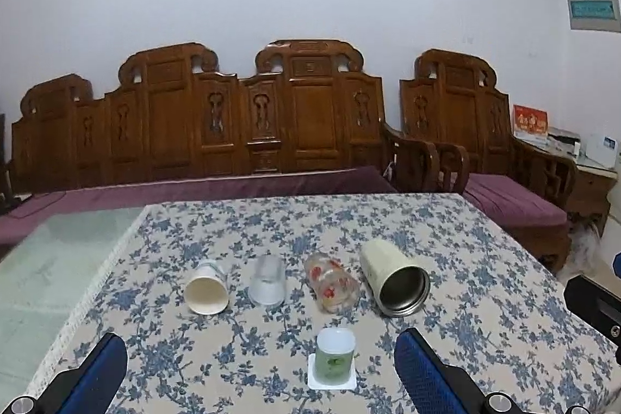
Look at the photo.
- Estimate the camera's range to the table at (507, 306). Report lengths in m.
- 0.475 m
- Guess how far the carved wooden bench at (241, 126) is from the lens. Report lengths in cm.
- 153.4 cm
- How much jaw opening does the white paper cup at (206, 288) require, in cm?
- 6.8 cm
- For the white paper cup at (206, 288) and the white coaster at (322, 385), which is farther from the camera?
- The white paper cup
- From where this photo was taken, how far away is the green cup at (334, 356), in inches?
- 14.4 in
